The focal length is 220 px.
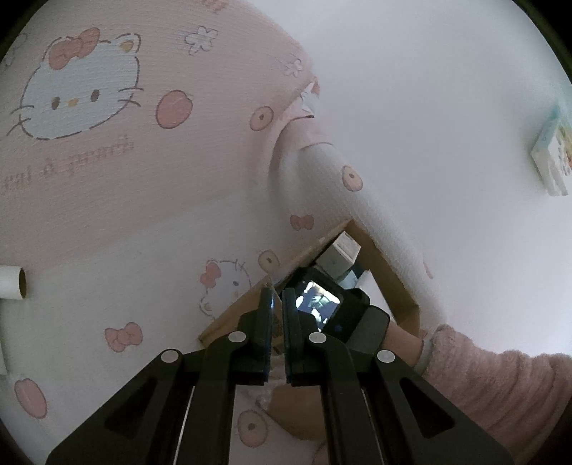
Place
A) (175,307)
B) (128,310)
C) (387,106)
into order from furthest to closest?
(387,106) > (175,307) > (128,310)

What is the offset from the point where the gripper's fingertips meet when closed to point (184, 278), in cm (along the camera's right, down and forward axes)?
(-16.4, 3.2, 20.4)

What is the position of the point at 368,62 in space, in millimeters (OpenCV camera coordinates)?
(233, -485, 431)

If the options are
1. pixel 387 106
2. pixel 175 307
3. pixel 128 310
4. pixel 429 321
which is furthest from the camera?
pixel 387 106

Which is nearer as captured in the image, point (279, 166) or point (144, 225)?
point (144, 225)

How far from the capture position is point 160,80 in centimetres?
22.6

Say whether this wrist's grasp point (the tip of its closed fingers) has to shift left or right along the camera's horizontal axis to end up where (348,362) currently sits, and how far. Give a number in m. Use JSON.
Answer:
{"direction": "right", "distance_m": 0.022}

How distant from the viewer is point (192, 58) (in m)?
0.237

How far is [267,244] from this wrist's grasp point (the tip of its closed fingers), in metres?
0.360

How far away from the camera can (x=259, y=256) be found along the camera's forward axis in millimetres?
465

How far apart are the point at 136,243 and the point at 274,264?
0.929ft

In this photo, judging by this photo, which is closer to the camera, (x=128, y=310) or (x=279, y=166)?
(x=128, y=310)

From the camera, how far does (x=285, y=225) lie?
1.645 ft

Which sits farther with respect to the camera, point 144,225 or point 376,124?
point 376,124

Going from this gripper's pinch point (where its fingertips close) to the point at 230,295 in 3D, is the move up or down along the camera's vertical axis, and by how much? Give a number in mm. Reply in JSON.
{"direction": "down", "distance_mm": 67}

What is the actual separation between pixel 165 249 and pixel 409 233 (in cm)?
48.5

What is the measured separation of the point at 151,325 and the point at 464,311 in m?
0.723

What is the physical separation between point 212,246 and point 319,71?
0.542m

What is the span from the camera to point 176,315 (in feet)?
0.949

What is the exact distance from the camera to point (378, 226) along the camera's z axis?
40.7 centimetres

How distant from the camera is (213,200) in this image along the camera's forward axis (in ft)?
1.429

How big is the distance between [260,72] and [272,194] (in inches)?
10.89

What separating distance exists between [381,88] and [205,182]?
0.503 meters

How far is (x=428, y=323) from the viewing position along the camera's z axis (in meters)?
0.365

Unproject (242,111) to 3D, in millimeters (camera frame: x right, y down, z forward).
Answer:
(-83, -256, 390)

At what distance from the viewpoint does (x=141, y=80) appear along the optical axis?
20.2 cm

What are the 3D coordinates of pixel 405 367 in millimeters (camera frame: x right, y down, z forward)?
(44, 46, 60)
